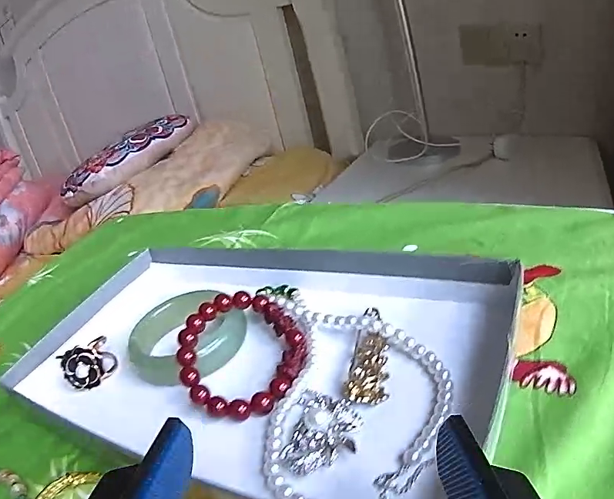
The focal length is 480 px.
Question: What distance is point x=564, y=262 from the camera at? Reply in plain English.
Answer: I'd say 0.282 m.

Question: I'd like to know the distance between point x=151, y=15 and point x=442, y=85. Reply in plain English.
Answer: They're about 0.790 m apart.

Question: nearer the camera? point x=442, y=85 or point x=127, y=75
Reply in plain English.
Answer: Point x=442, y=85 is the nearer one.

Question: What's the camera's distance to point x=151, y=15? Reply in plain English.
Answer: The depth is 1.146 m.

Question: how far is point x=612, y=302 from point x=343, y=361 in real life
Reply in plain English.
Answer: Straight line: 0.164 m.

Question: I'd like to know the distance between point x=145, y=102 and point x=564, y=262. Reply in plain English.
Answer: Close to 1.300 m.

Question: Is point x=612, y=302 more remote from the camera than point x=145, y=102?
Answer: no

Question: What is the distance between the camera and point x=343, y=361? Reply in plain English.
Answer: Approximately 0.251 m.

